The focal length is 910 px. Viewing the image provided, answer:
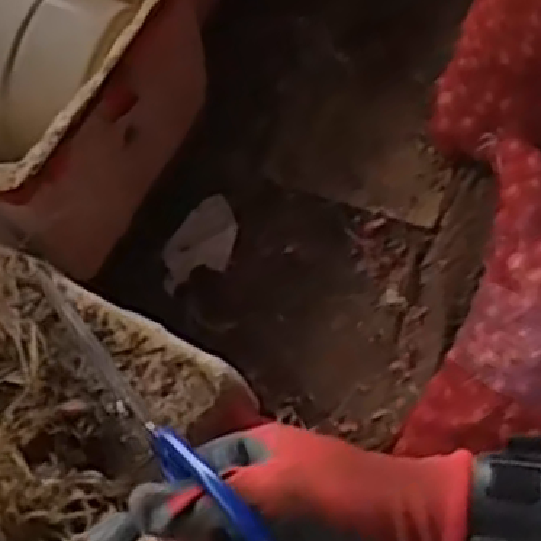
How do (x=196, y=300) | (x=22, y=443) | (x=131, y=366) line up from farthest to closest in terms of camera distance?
1. (x=196, y=300)
2. (x=131, y=366)
3. (x=22, y=443)

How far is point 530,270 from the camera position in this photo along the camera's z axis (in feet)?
3.884

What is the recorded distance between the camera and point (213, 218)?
5.085ft

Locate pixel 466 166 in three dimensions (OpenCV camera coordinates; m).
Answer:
(0.354, -0.188, 1.614)

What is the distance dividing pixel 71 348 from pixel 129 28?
1.467ft

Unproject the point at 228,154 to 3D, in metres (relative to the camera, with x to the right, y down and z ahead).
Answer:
(-0.069, -0.199, 1.583)

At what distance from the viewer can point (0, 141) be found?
4.301 ft

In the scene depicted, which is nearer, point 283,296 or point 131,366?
point 131,366

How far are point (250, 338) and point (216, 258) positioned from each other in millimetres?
142

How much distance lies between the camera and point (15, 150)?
131.6cm

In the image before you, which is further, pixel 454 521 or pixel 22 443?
pixel 22 443

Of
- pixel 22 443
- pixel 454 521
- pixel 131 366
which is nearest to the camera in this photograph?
pixel 454 521

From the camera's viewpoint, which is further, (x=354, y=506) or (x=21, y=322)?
(x=21, y=322)

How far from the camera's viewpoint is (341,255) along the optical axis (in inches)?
60.07

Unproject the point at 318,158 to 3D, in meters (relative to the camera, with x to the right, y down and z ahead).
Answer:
(0.087, -0.198, 1.615)

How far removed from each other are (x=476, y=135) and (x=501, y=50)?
0.663 ft

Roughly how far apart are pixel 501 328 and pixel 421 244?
38.0 cm

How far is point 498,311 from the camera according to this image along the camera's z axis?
1201mm

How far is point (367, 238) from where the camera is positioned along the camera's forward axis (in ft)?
5.082

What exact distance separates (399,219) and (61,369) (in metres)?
0.676

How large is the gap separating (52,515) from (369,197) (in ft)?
2.653

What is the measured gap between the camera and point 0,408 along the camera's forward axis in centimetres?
103.9

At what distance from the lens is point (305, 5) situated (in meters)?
1.599
